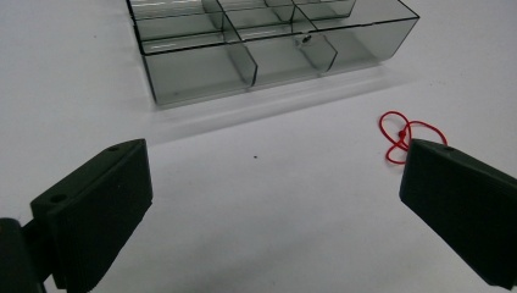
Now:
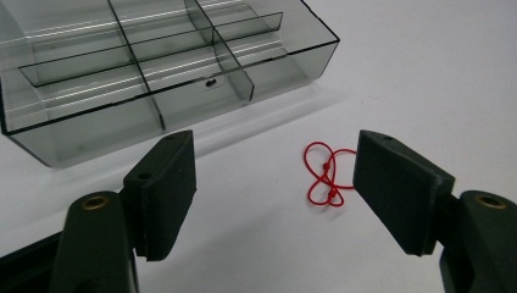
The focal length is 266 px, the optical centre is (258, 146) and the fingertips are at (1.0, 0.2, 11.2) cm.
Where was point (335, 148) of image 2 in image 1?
[410, 119]
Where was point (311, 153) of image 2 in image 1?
[386, 121]
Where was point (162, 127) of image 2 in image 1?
[252, 84]
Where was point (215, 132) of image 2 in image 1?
[294, 95]
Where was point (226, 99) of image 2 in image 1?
[302, 69]
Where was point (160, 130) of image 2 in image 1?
[245, 88]
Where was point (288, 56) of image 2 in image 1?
[373, 25]
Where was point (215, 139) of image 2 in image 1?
[295, 101]
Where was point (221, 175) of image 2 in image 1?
[302, 131]
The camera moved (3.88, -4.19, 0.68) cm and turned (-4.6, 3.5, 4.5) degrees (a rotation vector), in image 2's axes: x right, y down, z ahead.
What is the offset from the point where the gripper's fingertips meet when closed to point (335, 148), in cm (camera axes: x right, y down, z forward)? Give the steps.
Match in image 1: (410, 119)
Lens distortion: small
Corrected for the turn = (410, 119) rotated by (4.6, -3.5, -4.5) degrees = (388, 87)
Disparity in y = 87 − 148 = -61 px
Pixels from centre = 87 − 146 = -59 px
Depth = (focal length × move down − pixels from centre × move ahead) / disparity = (266 × (-4.19) − (-59) × 0.68) / (-61) = (-1114.54 − (-40.12)) / (-61) = -1074.42 / (-61) = 17.6 cm
Right of the camera = (x − centre x) × depth / focal length = (335 − 258) × 17.6 / 266 = 5.1 cm
Down from the camera = (y − centre y) × depth / focal length = (148 − 146) × 17.6 / 266 = 0.1 cm
Offset = (right, down, depth) − fingertips = (5.1, 0.1, 17.6) − (1.0, 0.2, 11.2) = (4.1, -0.1, 6.4) cm
Would closing now pinch that exact spot? no
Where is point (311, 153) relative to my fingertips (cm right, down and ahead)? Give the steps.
Match in image 1: (386, 121)
Lens distortion: small
Corrected for the turn = (386, 121) rotated by (4.6, -3.5, -4.5) degrees = (365, 91)
Disparity in y = 91 − 153 = -62 px
Pixels from centre = 91 − 146 = -55 px
Depth = (focal length × move down − pixels from centre × move ahead) / disparity = (266 × (-4.19) − (-55) × 0.68) / (-62) = (-1114.54 − (-37.4)) / (-62) = -1077.14 / (-62) = 17.4 cm
Right of the camera = (x − centre x) × depth / focal length = (311 − 258) × 17.4 / 266 = 3.5 cm
Down from the camera = (y − centre y) × depth / focal length = (153 − 146) × 17.4 / 266 = 0.5 cm
Offset = (right, down, depth) − fingertips = (3.5, 0.5, 17.4) − (1.0, 0.2, 11.2) = (2.5, 0.3, 6.2) cm
Would closing now pinch that exact spot? no
